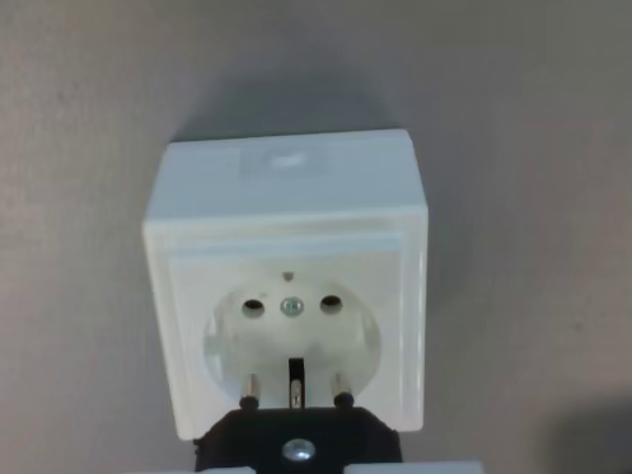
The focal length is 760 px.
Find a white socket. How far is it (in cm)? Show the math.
Location: (308, 220)
Edges: (152, 290), (424, 279)
Size in the image = √((424 - 152)² + (290 - 279)²) = 272 px
Real size ≈ 5.9 cm
Distance from the camera = focal length · real size / size in the image = 760 · 5.9 / 272 = 16.5 cm
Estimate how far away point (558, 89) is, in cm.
19.2
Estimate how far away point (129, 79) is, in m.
0.194
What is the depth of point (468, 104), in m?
0.194
